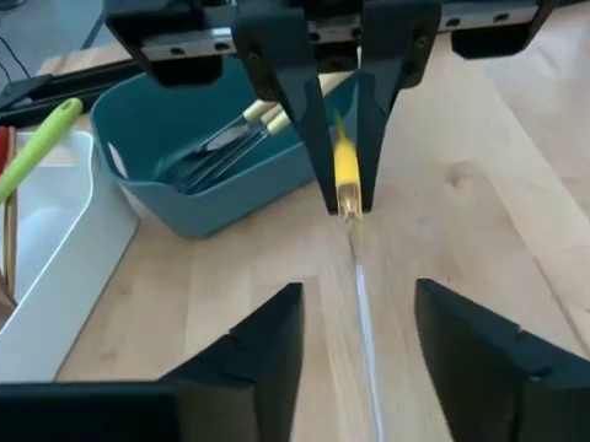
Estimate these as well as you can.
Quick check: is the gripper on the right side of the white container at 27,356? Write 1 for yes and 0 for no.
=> 1
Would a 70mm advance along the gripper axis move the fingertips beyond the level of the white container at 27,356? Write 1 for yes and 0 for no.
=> 0
